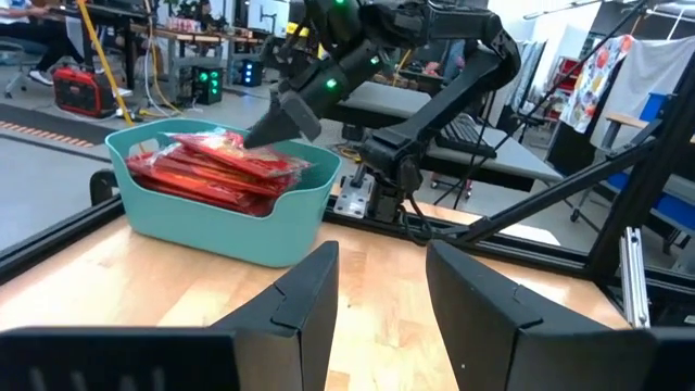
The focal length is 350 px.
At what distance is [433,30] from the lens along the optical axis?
1.575 feet

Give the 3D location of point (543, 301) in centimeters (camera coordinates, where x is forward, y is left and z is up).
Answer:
(6.6, -3.7, -1.9)

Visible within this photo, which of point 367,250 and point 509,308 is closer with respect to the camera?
point 509,308

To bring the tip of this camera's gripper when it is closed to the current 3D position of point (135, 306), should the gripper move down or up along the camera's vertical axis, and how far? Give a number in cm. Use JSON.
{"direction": "down", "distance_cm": 8.7}

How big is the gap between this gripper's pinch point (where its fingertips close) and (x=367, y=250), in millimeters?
421

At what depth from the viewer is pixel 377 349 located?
13.98 inches

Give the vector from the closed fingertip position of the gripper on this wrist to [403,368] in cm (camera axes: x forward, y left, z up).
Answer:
(22.9, -4.1, -14.5)

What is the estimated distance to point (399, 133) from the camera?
54.5cm

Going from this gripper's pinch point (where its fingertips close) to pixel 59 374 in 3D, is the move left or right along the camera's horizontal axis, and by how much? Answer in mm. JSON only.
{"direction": "left", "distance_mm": 40}

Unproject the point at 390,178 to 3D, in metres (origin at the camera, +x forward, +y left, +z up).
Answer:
(0.547, -0.062, 0.031)

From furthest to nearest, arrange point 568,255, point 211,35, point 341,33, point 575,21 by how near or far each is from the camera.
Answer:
point 575,21
point 211,35
point 568,255
point 341,33

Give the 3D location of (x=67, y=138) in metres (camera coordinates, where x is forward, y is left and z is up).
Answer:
(2.789, 2.263, 0.485)

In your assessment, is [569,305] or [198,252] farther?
[569,305]

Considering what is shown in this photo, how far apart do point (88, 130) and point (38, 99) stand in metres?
1.084

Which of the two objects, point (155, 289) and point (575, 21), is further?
point (575, 21)

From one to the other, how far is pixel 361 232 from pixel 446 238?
0.138 meters

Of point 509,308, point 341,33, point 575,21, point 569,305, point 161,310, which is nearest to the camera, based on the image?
point 509,308

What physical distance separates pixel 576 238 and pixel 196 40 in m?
4.648

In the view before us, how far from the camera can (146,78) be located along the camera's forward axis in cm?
407.0

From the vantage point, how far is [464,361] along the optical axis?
7.9cm

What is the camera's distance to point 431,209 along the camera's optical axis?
0.701 metres

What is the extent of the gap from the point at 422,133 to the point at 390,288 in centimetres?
24.3

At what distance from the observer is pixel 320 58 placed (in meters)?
0.415

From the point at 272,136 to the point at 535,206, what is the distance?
40.5cm

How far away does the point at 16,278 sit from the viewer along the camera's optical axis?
348 millimetres

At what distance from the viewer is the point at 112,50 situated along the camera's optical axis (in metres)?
4.020

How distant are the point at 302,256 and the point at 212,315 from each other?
0.443 ft
